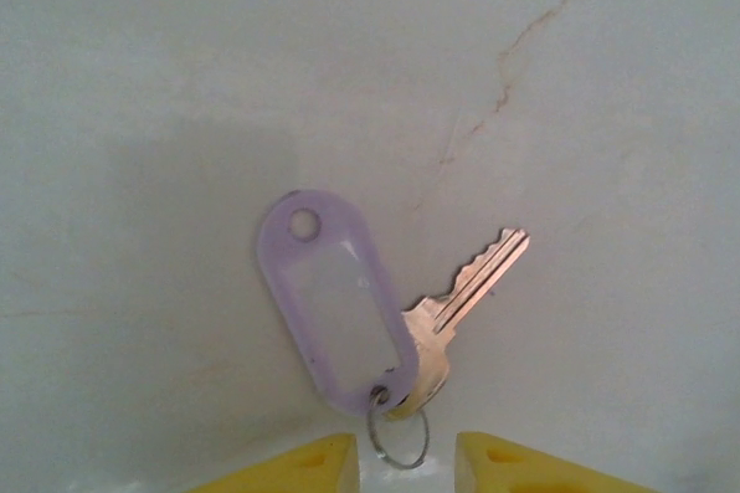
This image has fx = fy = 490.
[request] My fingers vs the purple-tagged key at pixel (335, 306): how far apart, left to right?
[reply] left 0.6 inches
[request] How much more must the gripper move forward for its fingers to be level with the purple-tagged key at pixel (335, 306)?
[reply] 0.8 inches
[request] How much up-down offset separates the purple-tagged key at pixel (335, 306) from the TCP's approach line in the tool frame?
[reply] up 0.9 inches
